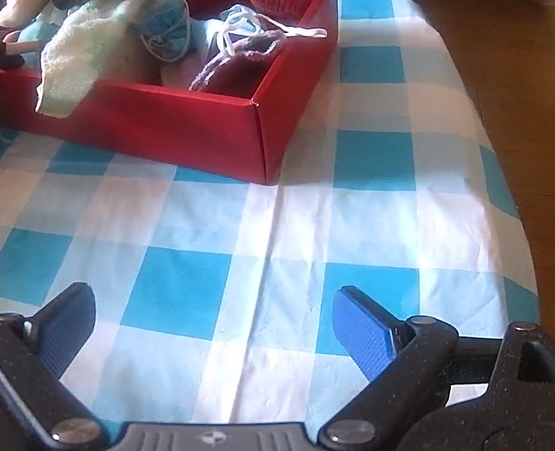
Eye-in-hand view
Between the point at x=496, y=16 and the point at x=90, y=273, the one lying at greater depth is the point at x=496, y=16.
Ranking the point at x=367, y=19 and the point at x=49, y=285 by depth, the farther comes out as the point at x=367, y=19.
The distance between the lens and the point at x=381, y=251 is 26.7 centimetres.
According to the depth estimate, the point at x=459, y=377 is 9.0 centimetres from the camera.
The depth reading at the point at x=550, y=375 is 7.8 centimetres.
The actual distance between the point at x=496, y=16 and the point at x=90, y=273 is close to 103.7 centimetres.
